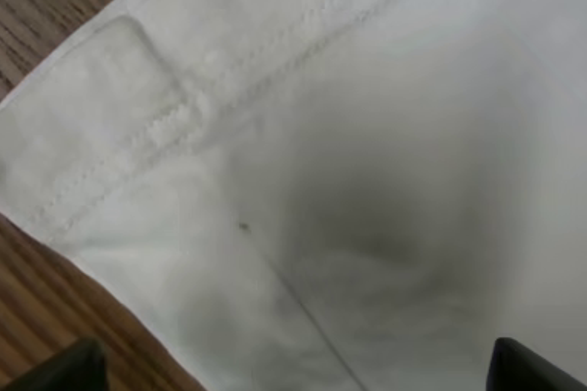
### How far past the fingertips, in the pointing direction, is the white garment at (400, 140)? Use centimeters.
It's 3.0 cm.

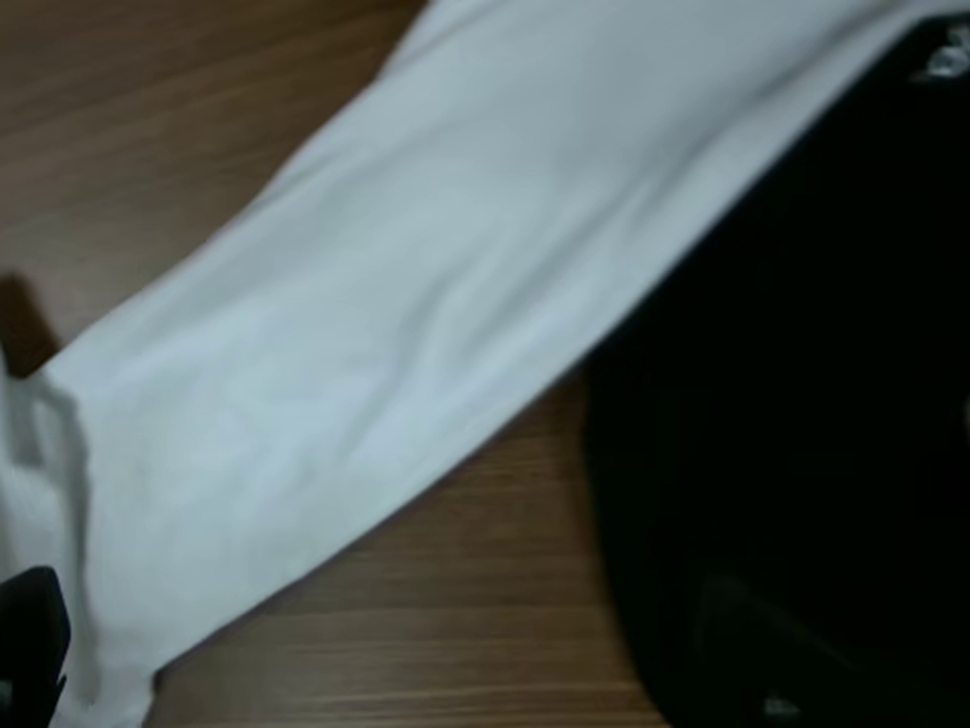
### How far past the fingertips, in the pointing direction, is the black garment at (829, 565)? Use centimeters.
It's 10.1 cm.

